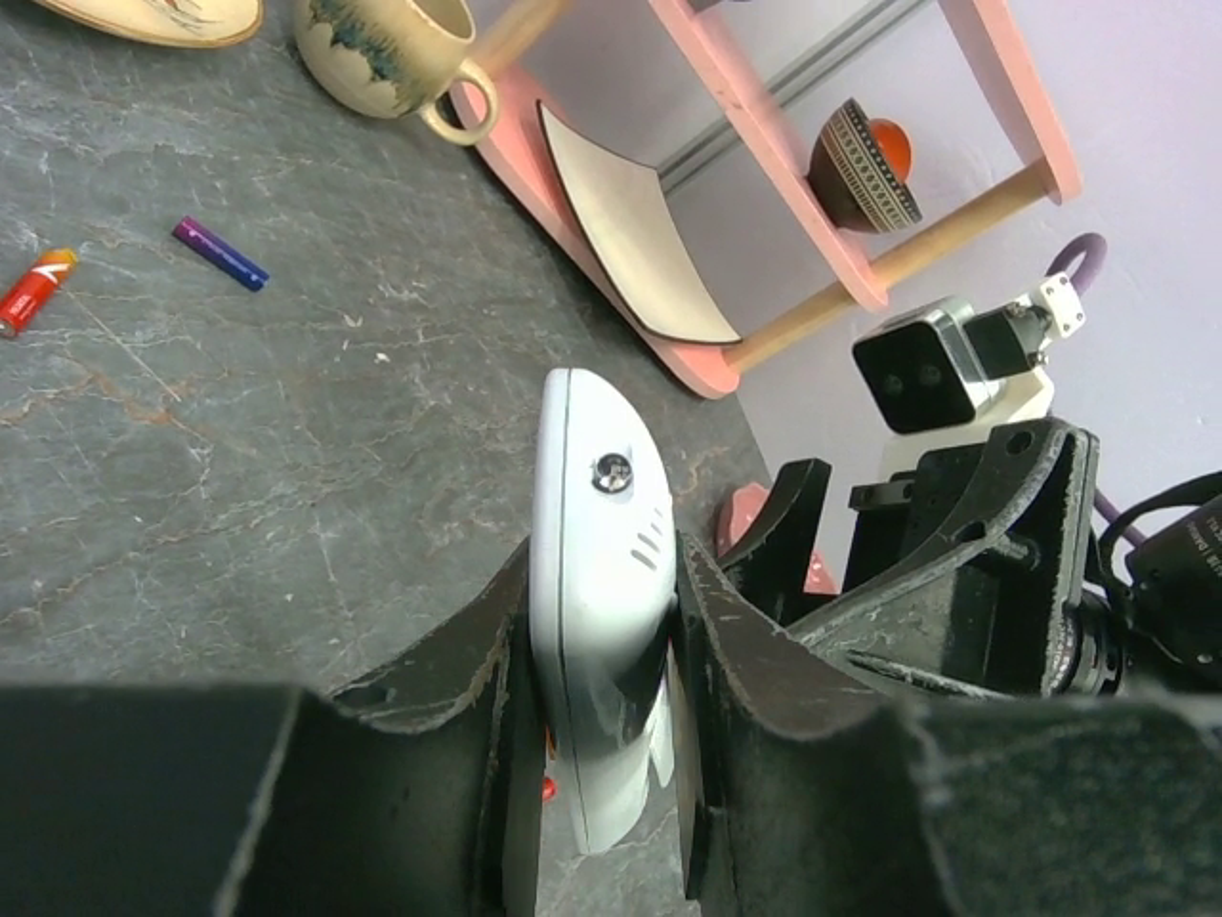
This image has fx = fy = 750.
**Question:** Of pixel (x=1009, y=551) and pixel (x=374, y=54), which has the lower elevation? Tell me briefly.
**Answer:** It's pixel (x=374, y=54).

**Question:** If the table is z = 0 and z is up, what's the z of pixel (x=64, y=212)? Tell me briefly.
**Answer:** Its height is 0 mm.

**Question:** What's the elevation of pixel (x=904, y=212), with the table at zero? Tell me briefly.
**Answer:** Its height is 247 mm.

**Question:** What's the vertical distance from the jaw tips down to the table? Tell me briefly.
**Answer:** I'd estimate 192 mm.

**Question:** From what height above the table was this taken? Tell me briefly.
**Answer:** It's 274 mm up.

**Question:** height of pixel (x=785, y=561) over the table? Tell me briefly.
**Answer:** Its height is 173 mm.

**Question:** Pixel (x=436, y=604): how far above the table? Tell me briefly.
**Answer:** Its height is 0 mm.

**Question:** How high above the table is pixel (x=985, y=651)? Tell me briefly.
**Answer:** It's 231 mm up.

